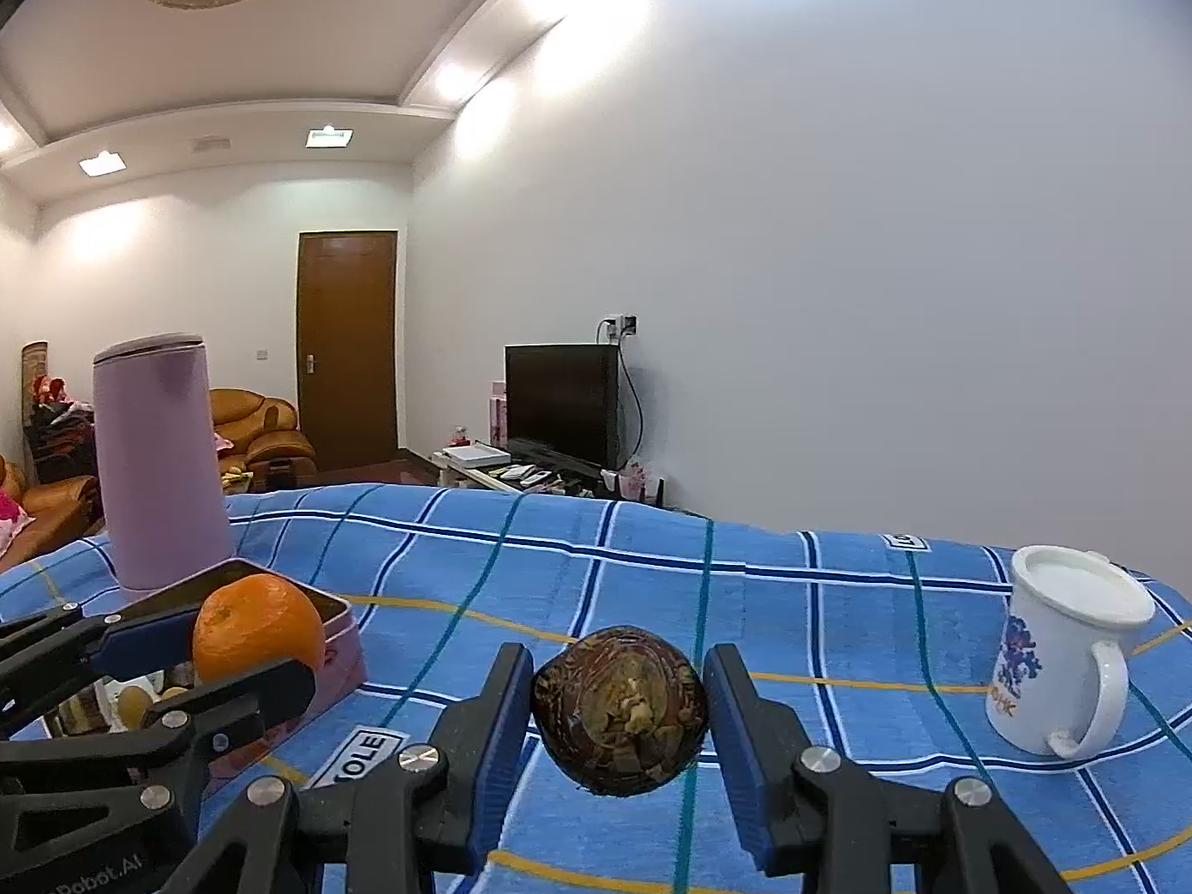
Question: Imagine wiping the image blank with a sideways stroke beginning at the right border. Does the white mug vanish ahead of the centre point?
Answer: yes

Question: Compared with the spot now at the image centre, does the white mug slip out of the picture later or earlier when the camera turns left?
Answer: earlier

Question: If they were matching objects, which would take up fewer pixels in this wrist-camera shot, the white mug or the dark brown wrinkled fruit at pixel (619, 707)?
Answer: the white mug

Question: Flicking between left and right images of a stereo camera here, which would appear to jump less: the orange at pixel (254, 621) or the white mug?
Answer: the white mug

